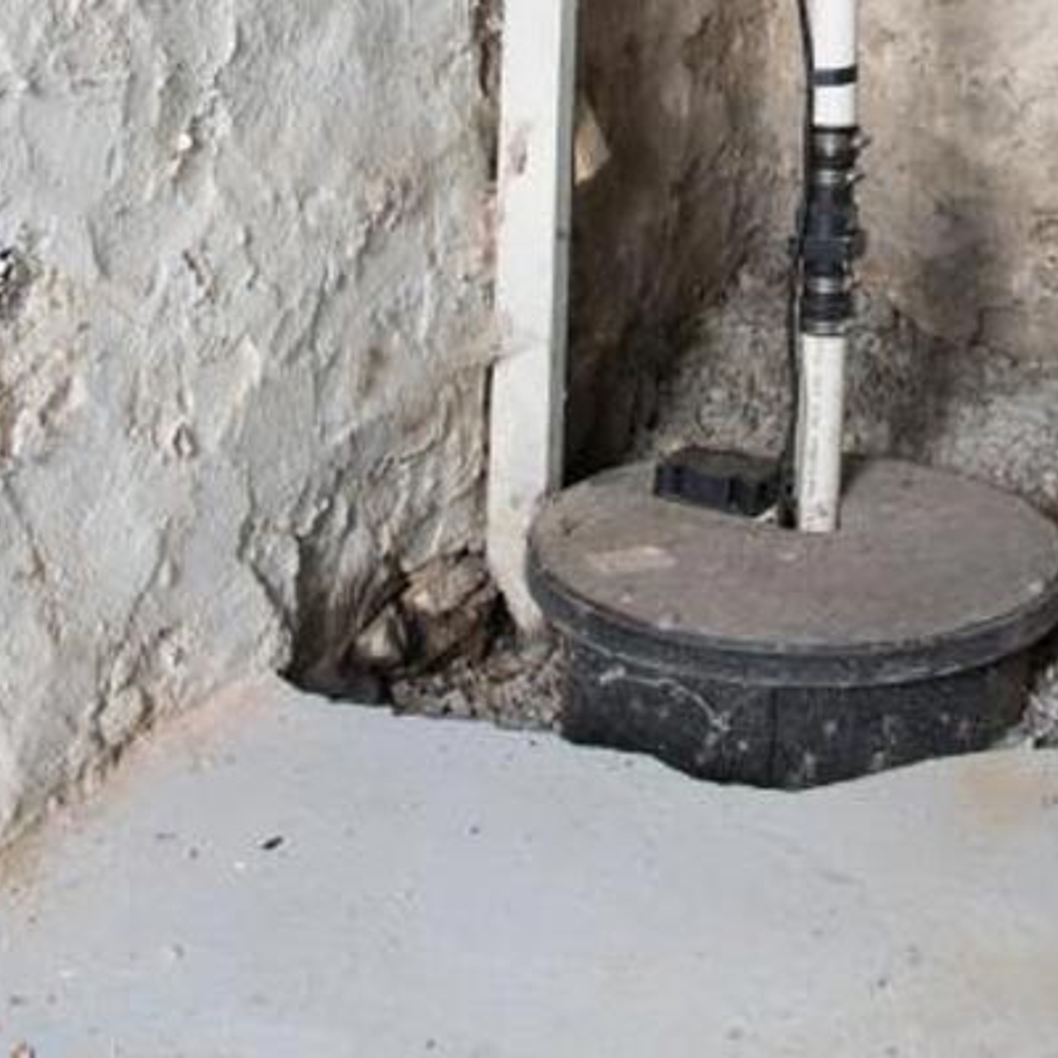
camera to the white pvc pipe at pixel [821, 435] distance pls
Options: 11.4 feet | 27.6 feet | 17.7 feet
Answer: 11.4 feet
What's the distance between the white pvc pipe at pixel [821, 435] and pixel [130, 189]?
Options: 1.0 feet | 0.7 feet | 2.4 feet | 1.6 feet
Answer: 2.4 feet
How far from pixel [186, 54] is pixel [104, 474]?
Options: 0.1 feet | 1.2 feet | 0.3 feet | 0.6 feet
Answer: 1.2 feet
